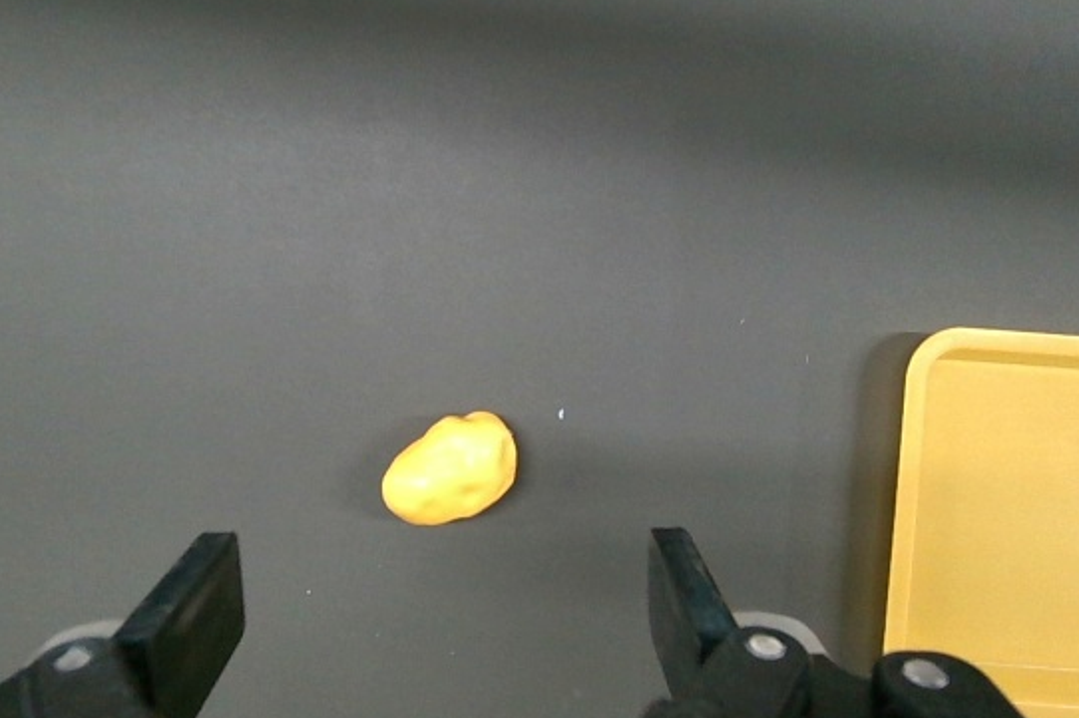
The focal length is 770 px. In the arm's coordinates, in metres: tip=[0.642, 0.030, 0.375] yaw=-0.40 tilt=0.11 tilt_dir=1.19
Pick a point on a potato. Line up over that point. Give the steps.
Potato: at (448, 470)
Going straight down, the gripper lands at: (485, 393)
Error right in the image ~ -0.023 m
Error up in the image ~ -0.043 m
Image right, in the arm's axes = (cos(yaw), sin(yaw)) = (cos(-0.40), sin(-0.40)) = (0.921, -0.389)
Image up, in the arm's axes = (-sin(yaw), cos(yaw)) = (0.389, 0.921)
Move = error right * image right + error up * image up = -0.023 * (0.921, -0.389) + (-0.043) * (0.389, 0.921) = (-0.038, -0.031) m
Target = tip + move = (0.642, 0.030) + (-0.038, -0.031) = (0.604, -0.001) m
Distance to move = sqrt((-0.038)**2 + (-0.031)**2) = 0.049 m
Already lined up (within 0.02 m)? 0.049 >= 0.02, so no
